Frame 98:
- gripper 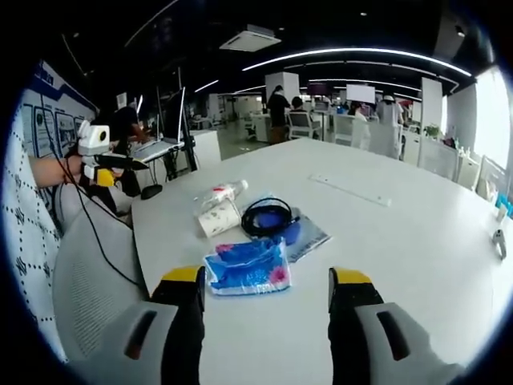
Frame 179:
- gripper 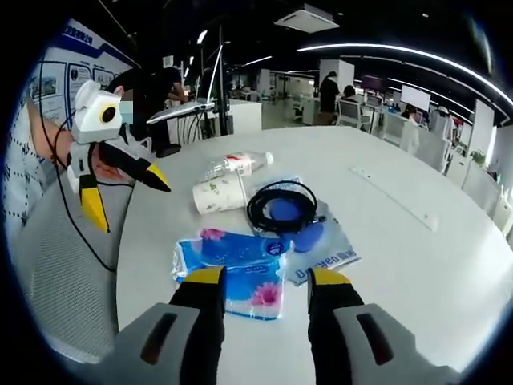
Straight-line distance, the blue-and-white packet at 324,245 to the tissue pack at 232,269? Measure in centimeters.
13.3 centimetres
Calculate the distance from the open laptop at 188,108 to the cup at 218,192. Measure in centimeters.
45.5 centimetres
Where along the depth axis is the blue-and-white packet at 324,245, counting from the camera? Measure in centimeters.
22.5 centimetres
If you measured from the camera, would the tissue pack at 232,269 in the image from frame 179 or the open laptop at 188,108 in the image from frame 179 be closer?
the tissue pack
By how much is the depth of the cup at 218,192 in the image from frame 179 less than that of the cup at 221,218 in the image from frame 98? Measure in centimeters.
8.3 centimetres
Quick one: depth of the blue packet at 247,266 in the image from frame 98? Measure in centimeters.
25.4 centimetres
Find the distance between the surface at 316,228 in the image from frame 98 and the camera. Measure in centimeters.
34.5 centimetres
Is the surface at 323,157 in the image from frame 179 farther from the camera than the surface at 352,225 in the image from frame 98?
yes
